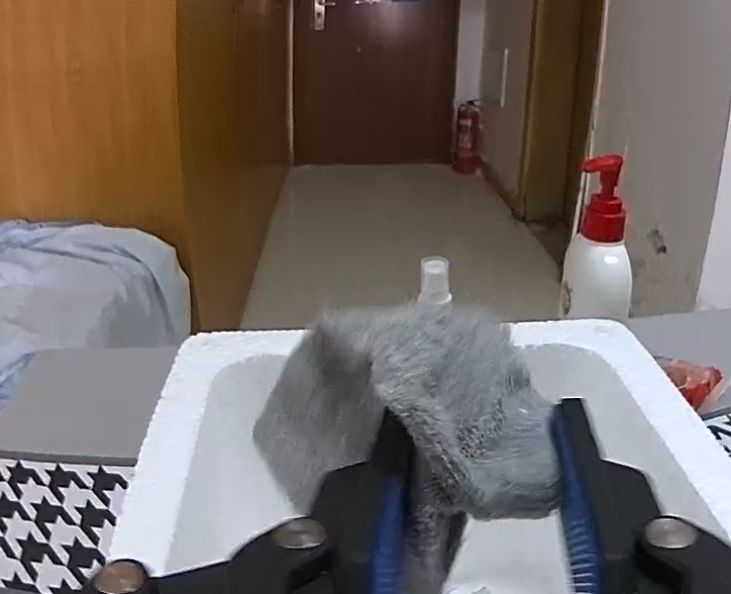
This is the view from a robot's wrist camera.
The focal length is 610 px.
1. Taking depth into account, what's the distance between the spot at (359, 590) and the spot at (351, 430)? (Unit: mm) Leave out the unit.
46
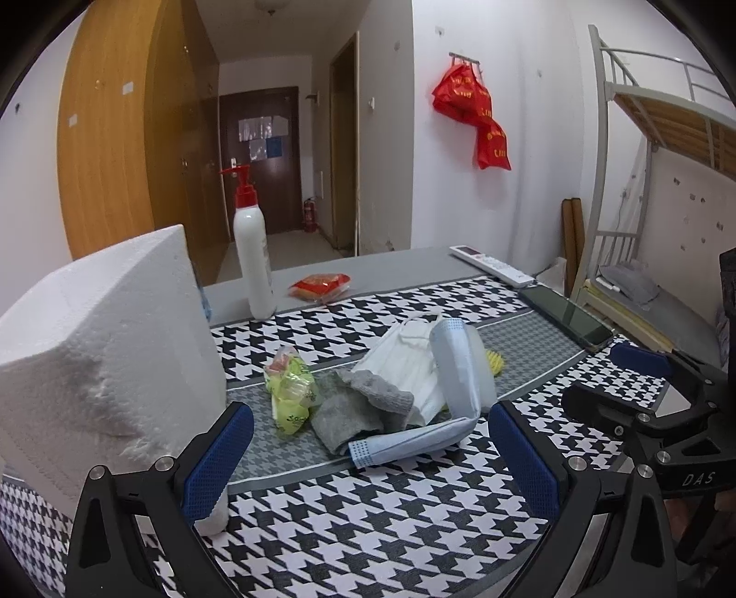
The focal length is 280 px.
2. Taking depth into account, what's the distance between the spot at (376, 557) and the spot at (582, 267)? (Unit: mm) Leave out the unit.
1486
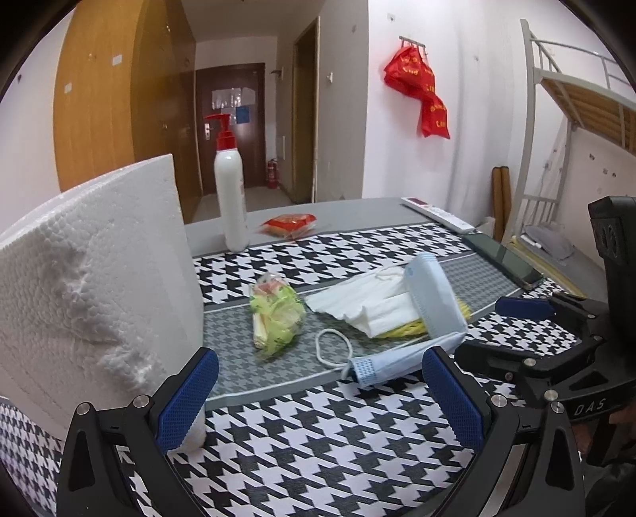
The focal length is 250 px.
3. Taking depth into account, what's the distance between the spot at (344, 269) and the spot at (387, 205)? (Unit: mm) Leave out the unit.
304
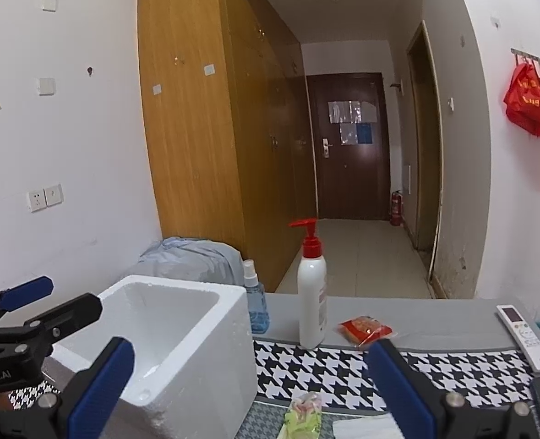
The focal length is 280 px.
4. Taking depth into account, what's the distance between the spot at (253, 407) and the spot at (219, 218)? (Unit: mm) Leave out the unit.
1333
